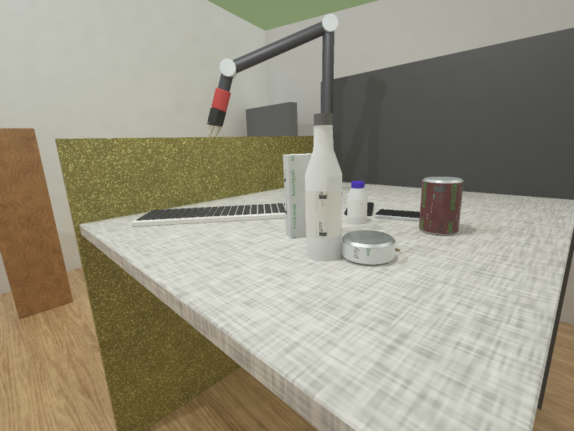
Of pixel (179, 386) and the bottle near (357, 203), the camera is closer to the bottle near (357, 203).
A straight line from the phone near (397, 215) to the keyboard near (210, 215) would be 47.0 cm long.
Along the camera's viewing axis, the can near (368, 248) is 44.9 cm out.
